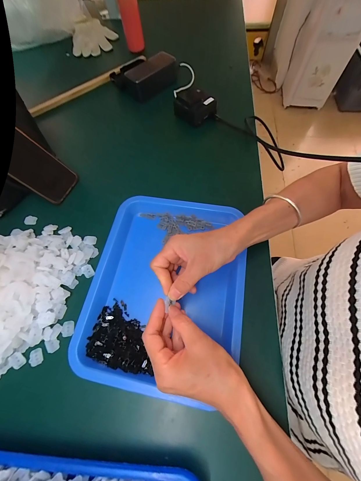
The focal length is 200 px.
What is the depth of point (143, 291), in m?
0.30
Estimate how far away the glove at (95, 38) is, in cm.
65.1
